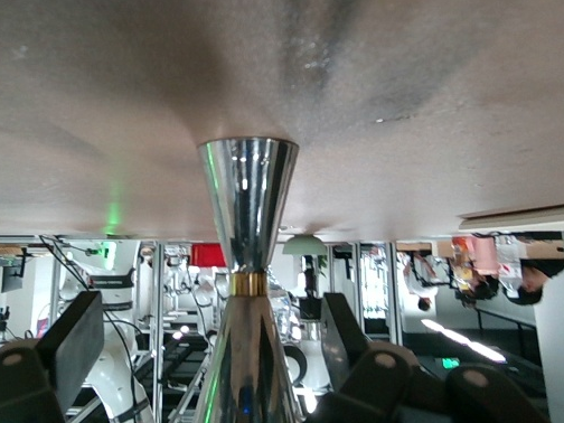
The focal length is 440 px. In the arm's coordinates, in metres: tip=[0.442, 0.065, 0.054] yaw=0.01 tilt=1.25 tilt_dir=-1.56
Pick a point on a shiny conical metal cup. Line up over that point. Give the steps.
Shiny conical metal cup: at (248, 170)
Where the gripper would land: (210, 222)
Gap right in the picture ≈ 0.016 m
Gap up in the picture ≈ 0.017 m
Picture right, in the arm's axes = (cos(yaw), sin(yaw)) = (cos(0.01), sin(0.01)) = (1.000, 0.010)
Picture up, in the arm's axes = (-sin(yaw), cos(yaw)) = (-0.010, 1.000)
Move = gap right · picture right + gap up · picture up = 0.016 · (1.000, 0.010) + 0.017 · (-0.010, 1.000) = (0.016, 0.017) m
New position = tip + move = (0.442, 0.065) + (0.016, 0.017) = (0.458, 0.082) m
Distance to move = √(0.016² + 0.017²) = 0.023 m
Lined up before the move (within 0.02 m)? 0.023 ≥ 0.02, so no
